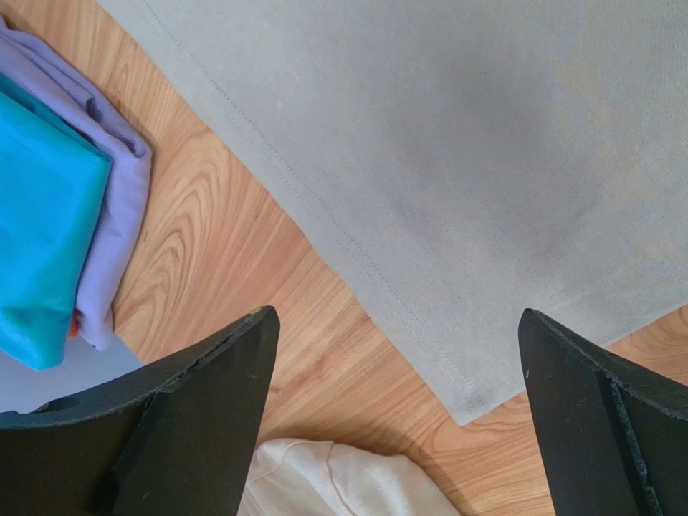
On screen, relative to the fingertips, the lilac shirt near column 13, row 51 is higher.
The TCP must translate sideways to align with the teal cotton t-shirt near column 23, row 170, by 21.9cm left.
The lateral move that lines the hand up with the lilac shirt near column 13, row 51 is 22.5cm left.
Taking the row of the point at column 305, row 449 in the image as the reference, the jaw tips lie above it.
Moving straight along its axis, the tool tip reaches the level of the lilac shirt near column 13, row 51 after 18.1cm.
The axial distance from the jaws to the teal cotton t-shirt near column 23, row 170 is 12.9cm.
